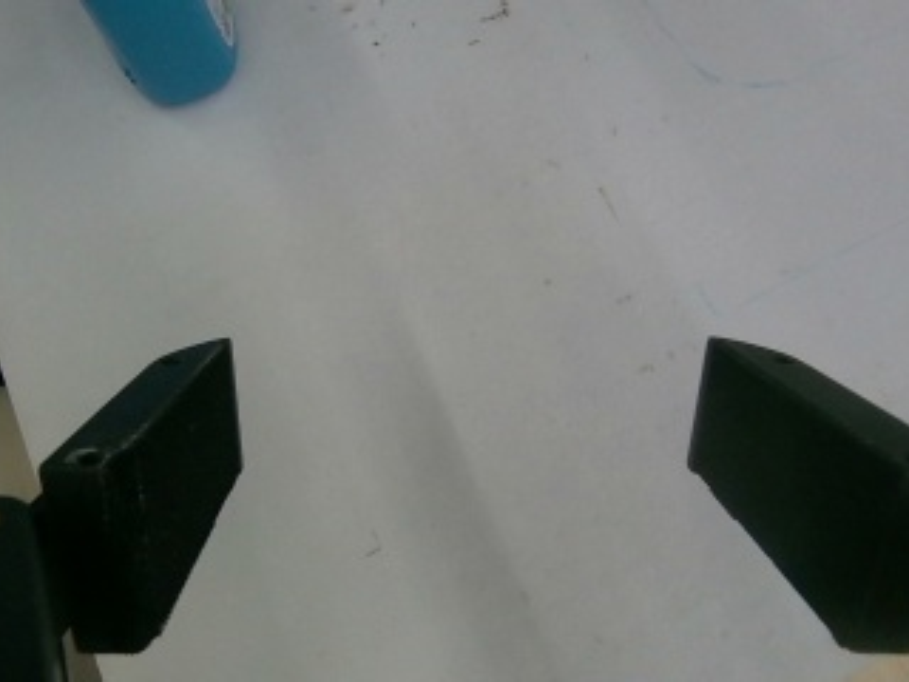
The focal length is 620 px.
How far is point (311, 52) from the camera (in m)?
0.262
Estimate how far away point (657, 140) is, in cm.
24.7
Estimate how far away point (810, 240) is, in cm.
23.5
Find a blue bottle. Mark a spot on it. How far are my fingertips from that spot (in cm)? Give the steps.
Where the fingertips would meet: at (457, 376), depth ≈ 11.2 cm
Blue bottle: at (171, 41), depth ≈ 22.0 cm
Forward = object depth - fingertip depth = 22.0 - 11.2 = 10.8 cm
Right of the fingertips ≈ -9.4 cm
Down from the fingertips ≈ -11.4 cm
Straight-line distance = √(forward² + right² + down²) = √(10.8² + (-9.4)² + (-11.4)²) = 18.3 cm
